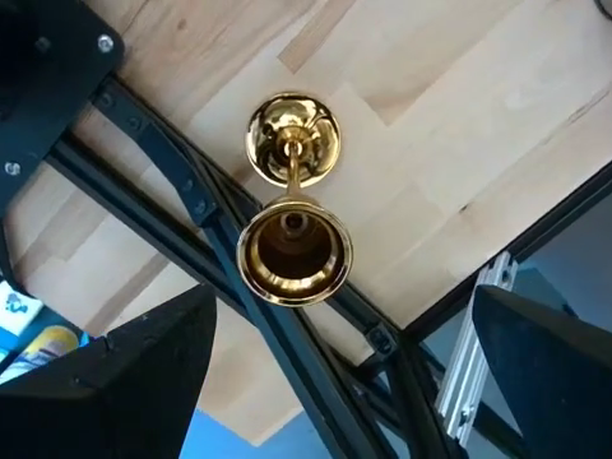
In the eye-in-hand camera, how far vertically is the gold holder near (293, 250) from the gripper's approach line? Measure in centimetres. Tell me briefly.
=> About 0.8 centimetres up.
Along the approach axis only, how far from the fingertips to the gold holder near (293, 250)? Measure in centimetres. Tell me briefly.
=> 1.8 centimetres forward.
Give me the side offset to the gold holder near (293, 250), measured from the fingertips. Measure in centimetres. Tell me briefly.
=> 1.4 centimetres to the left to line up with the gold holder near (293, 250).
